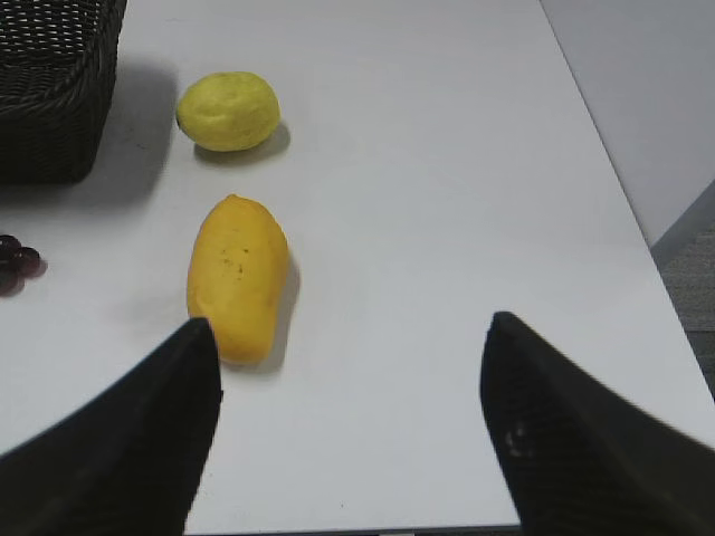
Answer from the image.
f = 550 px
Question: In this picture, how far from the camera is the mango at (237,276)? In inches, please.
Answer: 12.7 inches or so.

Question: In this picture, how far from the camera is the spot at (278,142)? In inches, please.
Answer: 18.3 inches or so.

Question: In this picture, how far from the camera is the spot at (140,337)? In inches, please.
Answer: 13.8 inches or so.

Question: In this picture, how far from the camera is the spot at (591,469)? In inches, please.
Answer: 2.9 inches or so.

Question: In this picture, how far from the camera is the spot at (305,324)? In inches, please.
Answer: 14.4 inches or so.

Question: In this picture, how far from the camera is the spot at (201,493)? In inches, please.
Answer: 11.8 inches or so.

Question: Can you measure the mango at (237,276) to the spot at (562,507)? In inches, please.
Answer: The distance is about 10.3 inches.

